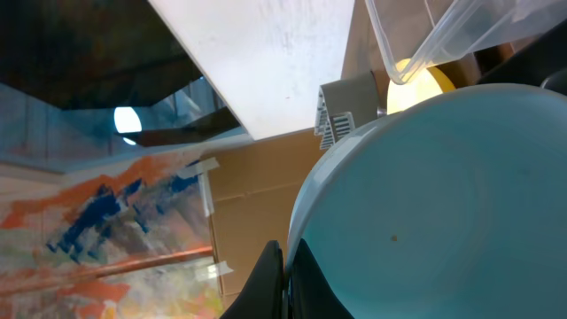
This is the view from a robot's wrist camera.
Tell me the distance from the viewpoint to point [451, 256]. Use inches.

5.5 inches

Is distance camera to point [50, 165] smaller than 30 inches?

no

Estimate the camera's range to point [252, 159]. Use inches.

50.7 inches

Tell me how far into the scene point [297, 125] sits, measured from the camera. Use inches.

46.7 inches

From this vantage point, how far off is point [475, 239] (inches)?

5.3 inches

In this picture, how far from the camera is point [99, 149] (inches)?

53.0 inches

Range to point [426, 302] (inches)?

5.6 inches

